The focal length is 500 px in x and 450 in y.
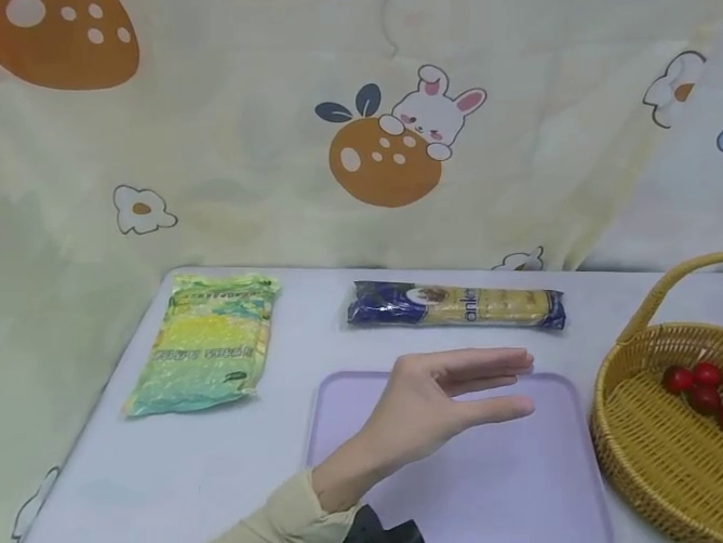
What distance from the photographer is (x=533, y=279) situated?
70.9 centimetres

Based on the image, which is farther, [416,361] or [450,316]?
[450,316]

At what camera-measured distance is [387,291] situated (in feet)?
2.168

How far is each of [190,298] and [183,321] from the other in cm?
4.3

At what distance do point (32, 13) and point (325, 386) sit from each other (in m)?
0.485

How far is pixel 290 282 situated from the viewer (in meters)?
0.739

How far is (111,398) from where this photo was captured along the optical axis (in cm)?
62.7

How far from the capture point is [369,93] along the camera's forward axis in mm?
516

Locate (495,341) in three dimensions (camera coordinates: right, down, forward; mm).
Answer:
(172, 100, 638)

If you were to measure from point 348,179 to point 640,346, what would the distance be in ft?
1.326

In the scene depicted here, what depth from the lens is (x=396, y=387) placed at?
1.276ft

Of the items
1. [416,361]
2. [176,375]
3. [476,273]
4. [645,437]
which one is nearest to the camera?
[416,361]

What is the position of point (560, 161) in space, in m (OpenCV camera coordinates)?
(0.236, -0.145, 0.569)

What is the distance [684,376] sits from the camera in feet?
1.797

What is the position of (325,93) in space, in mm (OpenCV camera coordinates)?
(-36, -205, 524)

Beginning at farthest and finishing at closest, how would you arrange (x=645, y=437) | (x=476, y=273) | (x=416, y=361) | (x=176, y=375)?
(x=476, y=273)
(x=176, y=375)
(x=645, y=437)
(x=416, y=361)

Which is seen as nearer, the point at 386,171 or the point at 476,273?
the point at 386,171

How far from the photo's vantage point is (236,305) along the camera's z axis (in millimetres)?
680

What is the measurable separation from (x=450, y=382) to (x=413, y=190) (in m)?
0.281

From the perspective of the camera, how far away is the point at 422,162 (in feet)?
1.826

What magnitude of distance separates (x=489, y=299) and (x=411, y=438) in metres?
0.320

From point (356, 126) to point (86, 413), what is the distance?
0.460 metres

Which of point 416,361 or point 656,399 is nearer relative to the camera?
point 416,361
